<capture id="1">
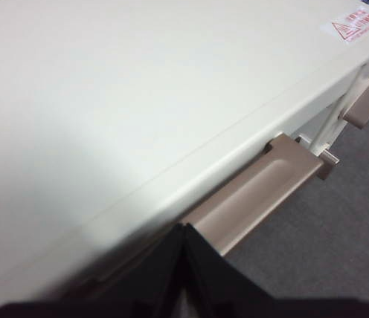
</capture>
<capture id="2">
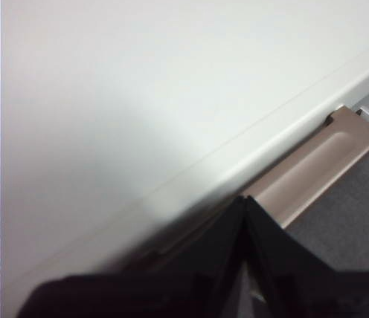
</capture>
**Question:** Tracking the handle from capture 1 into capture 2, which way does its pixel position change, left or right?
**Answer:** right

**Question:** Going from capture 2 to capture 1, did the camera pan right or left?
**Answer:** right

